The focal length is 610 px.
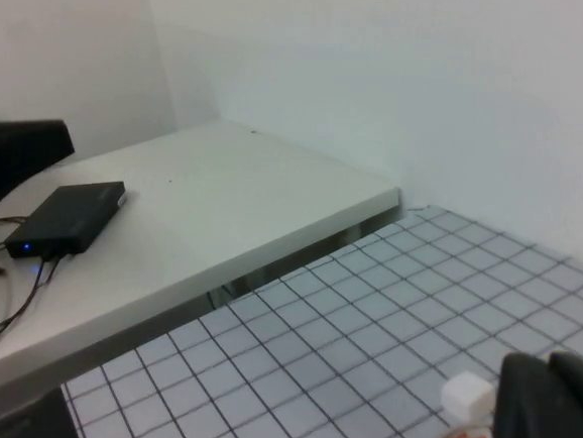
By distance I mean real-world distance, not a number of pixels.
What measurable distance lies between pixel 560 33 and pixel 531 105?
0.077 metres

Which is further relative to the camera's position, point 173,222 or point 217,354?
point 173,222

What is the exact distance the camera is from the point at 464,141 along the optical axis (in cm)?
70.0

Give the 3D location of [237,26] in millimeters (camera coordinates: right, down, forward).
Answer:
(-90, -320, 1023)

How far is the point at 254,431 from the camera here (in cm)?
47.6

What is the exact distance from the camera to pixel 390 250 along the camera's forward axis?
67.0 cm

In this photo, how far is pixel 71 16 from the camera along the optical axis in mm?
1159

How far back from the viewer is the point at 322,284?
63.3cm

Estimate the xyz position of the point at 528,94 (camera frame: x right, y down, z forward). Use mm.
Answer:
(234, -123, 609)

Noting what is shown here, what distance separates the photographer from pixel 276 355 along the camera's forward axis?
1.798ft

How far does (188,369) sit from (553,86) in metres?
0.433

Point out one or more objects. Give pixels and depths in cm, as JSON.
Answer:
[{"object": "black box", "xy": [70, 217], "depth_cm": 78.0}]

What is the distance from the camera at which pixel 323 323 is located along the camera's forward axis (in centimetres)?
57.8

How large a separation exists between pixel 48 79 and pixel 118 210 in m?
0.478

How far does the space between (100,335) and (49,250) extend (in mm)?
162

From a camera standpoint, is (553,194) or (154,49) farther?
(154,49)

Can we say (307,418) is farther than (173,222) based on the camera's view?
No

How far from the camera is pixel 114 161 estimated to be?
40.13 inches
